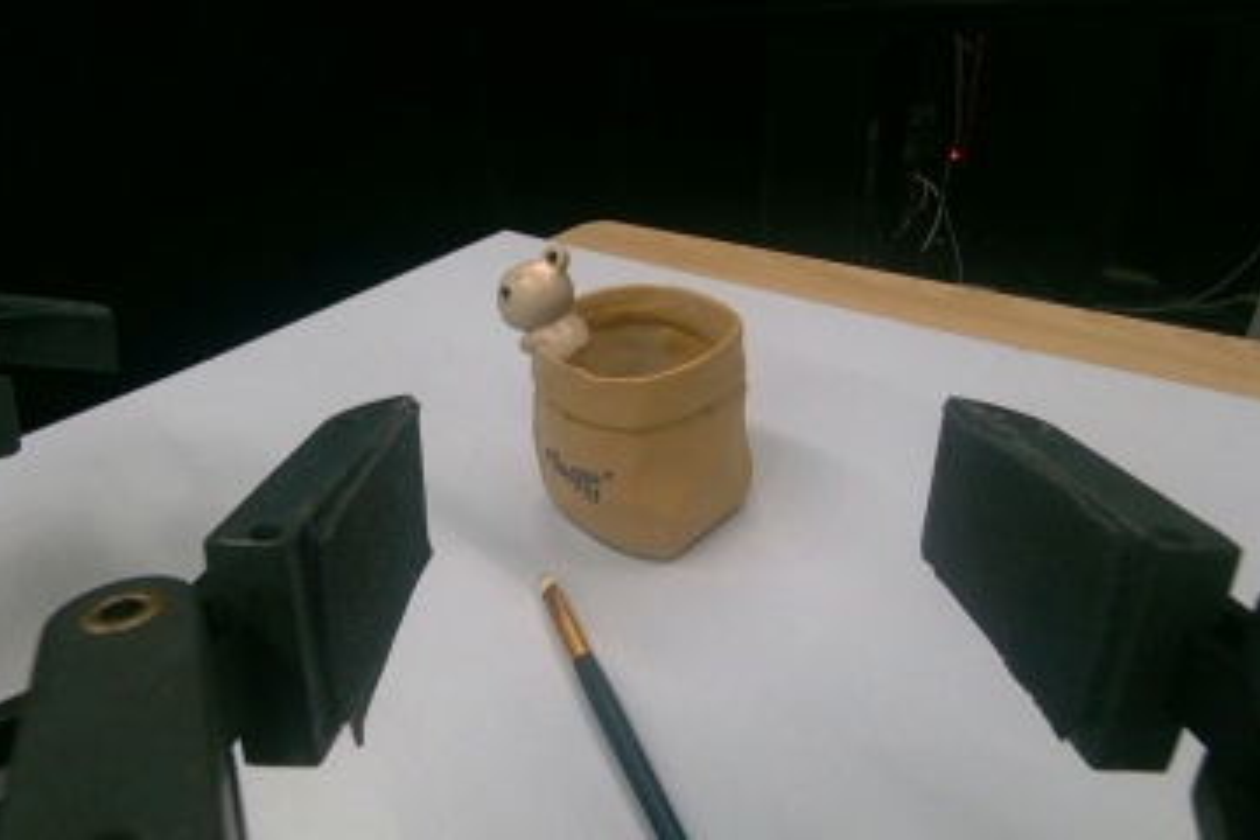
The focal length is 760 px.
lens-to-brush distance (inches): 8.6
the pot depth estimate (inches): 9.6
the pot width (inches): 3.0
3D dist the brush at (614,712) to the pot at (642,428) (inches): 3.4
